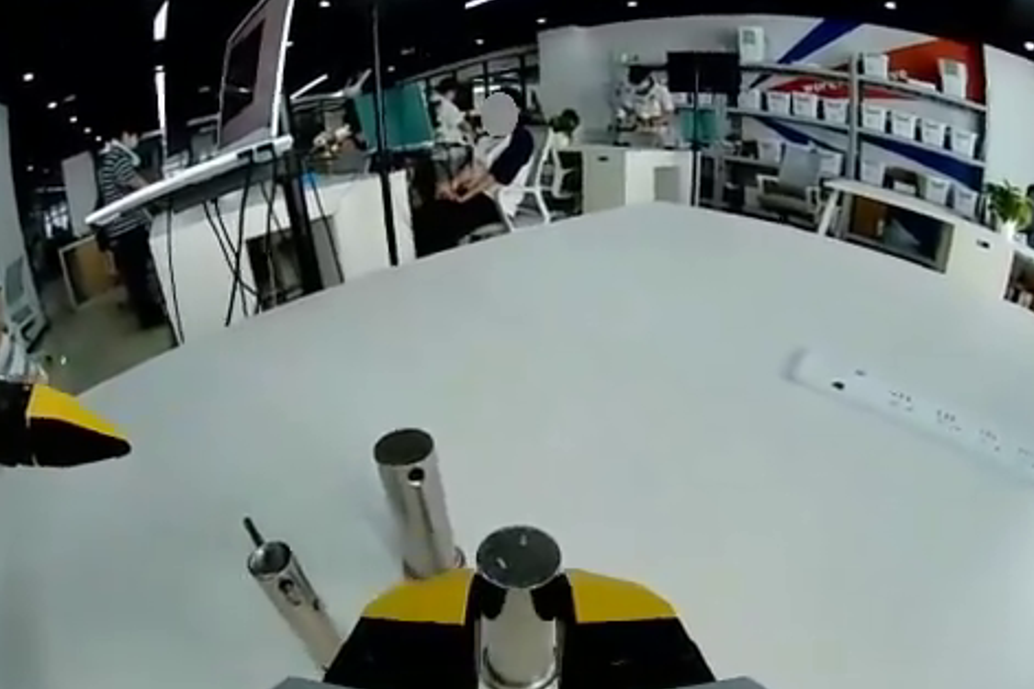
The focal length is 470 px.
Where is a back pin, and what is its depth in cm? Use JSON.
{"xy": [413, 497], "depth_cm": 14.3}
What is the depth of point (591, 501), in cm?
20.2
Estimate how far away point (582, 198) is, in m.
3.263
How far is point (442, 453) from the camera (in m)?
0.240
